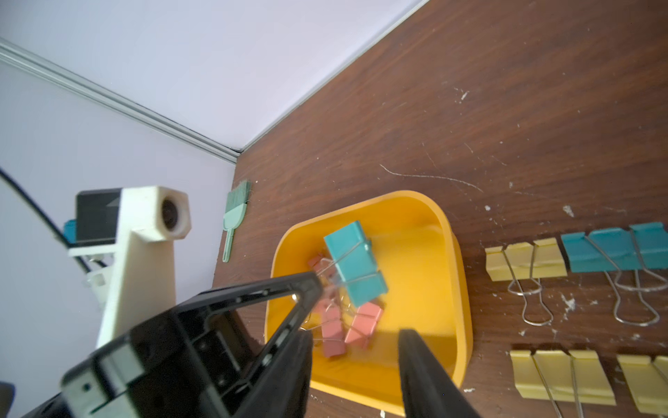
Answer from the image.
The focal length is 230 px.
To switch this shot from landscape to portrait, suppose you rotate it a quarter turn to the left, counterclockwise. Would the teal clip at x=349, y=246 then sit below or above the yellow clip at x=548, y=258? below
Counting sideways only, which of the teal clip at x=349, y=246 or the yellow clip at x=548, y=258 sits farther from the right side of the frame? the teal clip
